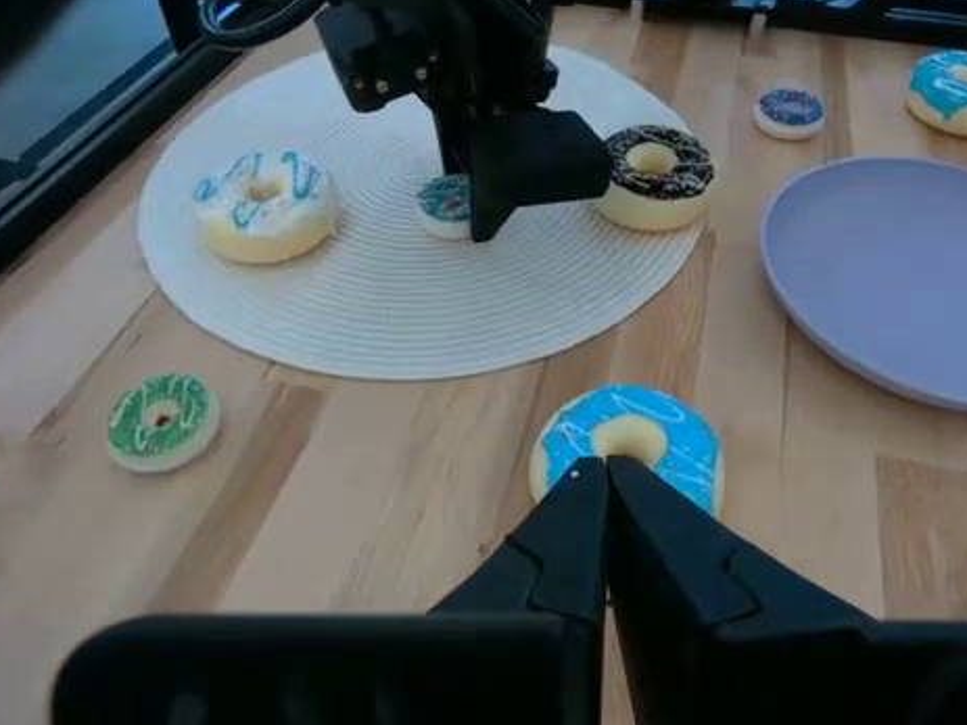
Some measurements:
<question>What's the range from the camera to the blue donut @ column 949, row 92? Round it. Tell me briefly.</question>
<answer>Close to 48 centimeters.</answer>
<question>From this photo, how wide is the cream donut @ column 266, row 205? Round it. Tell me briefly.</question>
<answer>Probably around 8 centimeters.</answer>
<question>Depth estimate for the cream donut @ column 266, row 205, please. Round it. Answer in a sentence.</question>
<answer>It's roughly 38 centimeters from the lens.</answer>
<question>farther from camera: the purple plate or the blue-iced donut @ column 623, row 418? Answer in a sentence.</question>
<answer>The purple plate is deeper.</answer>
